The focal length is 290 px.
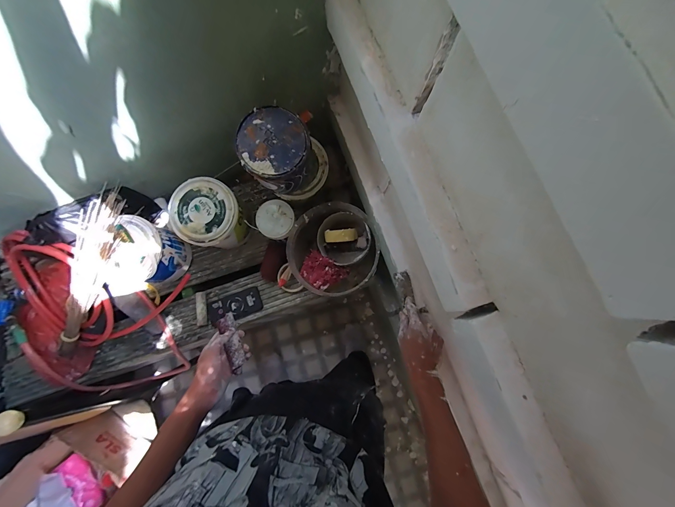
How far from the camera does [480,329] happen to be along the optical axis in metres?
0.380

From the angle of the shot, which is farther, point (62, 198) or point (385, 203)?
point (62, 198)

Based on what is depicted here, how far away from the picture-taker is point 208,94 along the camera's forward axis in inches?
24.70

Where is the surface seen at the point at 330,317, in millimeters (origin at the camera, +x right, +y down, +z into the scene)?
(-35, 317, 1437)

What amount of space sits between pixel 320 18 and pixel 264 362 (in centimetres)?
132.4

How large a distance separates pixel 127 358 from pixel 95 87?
0.745m

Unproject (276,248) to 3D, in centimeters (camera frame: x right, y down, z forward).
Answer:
(-19.3, -1.5, 91.4)

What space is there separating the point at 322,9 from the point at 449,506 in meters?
0.810

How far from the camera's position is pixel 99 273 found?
719 mm

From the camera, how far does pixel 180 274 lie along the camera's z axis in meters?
0.924

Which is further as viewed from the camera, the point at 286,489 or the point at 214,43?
the point at 214,43

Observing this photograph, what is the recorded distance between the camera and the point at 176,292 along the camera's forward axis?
873 mm

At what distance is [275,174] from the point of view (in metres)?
0.610

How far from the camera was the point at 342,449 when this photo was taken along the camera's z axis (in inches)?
15.95

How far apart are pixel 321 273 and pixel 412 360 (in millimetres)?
353

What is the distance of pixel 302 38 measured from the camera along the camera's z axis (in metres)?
0.573

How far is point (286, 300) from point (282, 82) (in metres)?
0.603

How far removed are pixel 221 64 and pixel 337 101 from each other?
0.285 m

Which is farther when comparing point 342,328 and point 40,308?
point 342,328

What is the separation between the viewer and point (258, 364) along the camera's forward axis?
1.387 meters

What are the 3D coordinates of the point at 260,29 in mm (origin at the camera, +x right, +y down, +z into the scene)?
(-141, -407, 529)

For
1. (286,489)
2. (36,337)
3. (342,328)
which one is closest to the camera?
(286,489)

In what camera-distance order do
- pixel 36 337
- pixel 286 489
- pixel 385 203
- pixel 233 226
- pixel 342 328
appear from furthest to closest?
pixel 342 328
pixel 36 337
pixel 233 226
pixel 385 203
pixel 286 489
